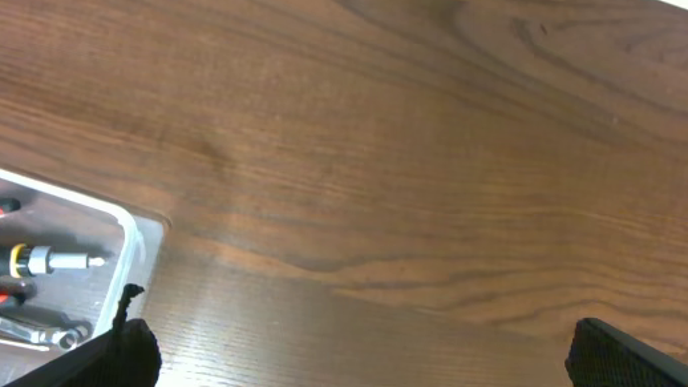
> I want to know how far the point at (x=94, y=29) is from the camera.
That's 369 mm.
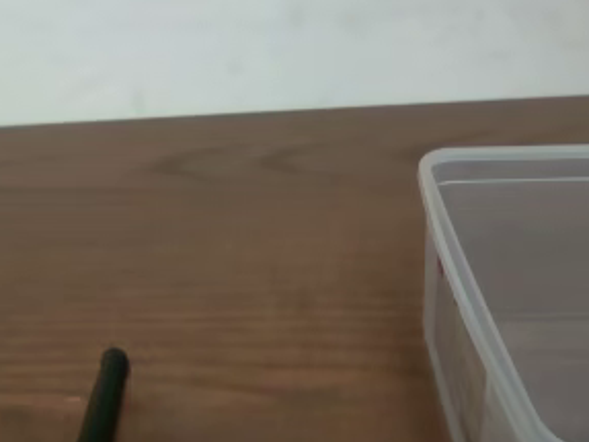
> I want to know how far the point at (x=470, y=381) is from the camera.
That's 243 mm.
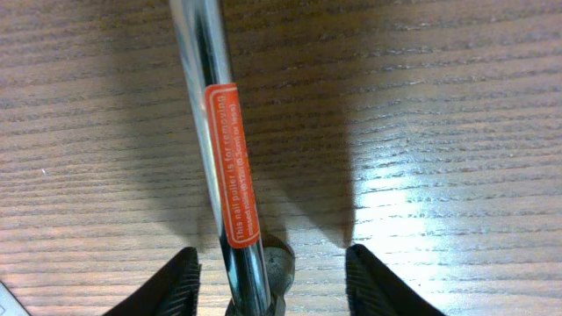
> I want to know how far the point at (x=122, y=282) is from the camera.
That's 117 mm.
